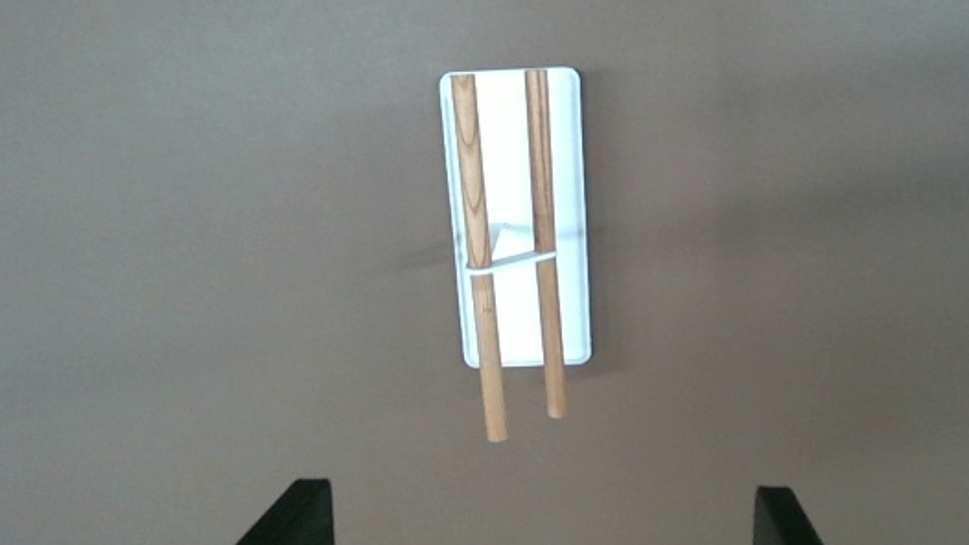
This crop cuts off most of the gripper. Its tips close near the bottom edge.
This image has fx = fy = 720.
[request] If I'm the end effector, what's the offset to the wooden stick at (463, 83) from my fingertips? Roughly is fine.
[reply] left 6 centimeters, up 14 centimeters, forward 27 centimeters
